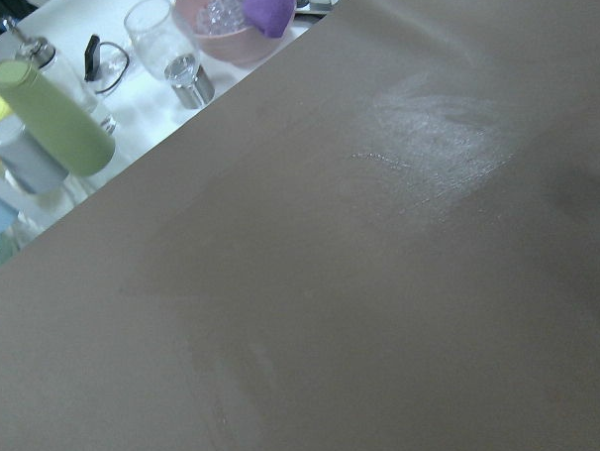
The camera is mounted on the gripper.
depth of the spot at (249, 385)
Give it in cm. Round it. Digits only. 41
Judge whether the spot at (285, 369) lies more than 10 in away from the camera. Yes.
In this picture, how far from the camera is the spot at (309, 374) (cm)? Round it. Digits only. 40
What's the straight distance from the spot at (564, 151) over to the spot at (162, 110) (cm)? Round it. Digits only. 54
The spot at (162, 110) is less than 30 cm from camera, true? No.
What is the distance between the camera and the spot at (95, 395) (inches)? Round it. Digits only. 17
